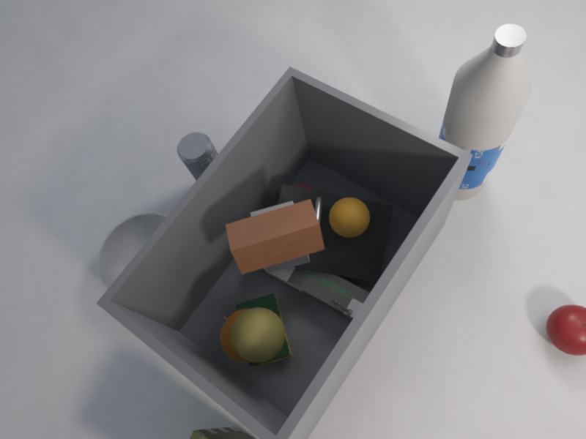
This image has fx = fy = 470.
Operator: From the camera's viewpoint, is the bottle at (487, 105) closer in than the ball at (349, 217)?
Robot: Yes.
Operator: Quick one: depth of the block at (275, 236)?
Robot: 54.4 centimeters.
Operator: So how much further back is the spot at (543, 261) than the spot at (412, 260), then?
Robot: 11.1 centimeters.
